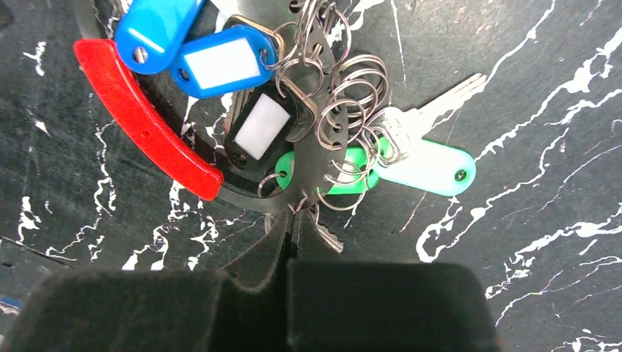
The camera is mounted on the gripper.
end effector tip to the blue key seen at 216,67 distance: 7 cm
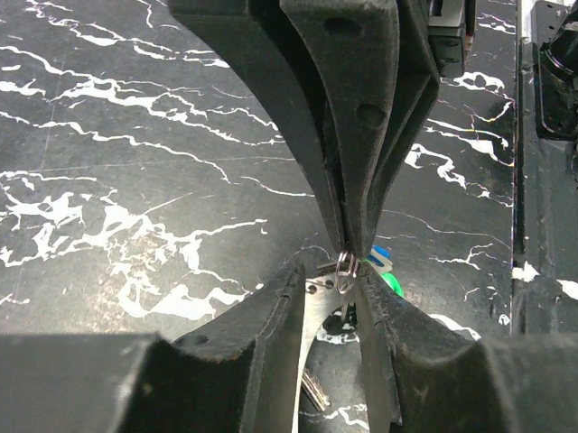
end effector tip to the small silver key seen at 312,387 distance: 8 cm
